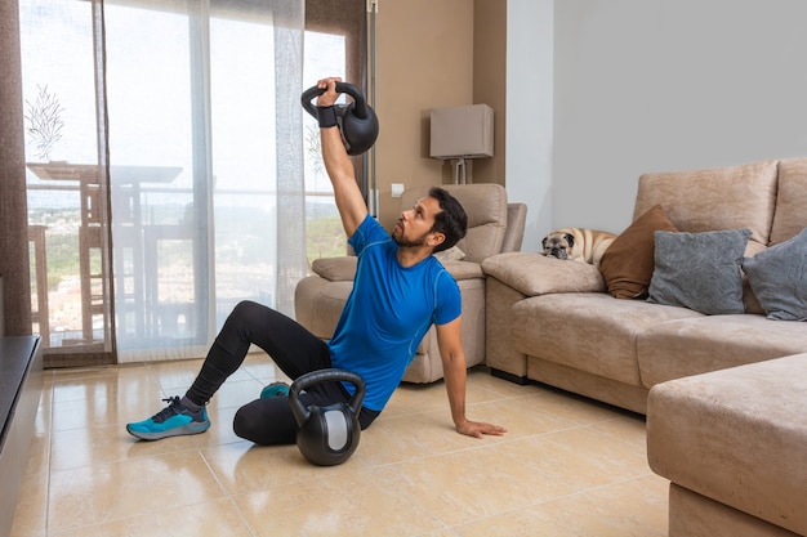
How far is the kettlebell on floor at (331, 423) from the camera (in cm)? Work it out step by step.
Edges: (327, 368), (326, 466)
Real span ≈ 30.3 cm
Span in the image = √((327 - 326)² + (466 - 368)²) = 98 px
Focal length ≈ 640 px
Depth = focal length · real span / span in the image = 640 · 30.3 / 98 = 197.9 cm
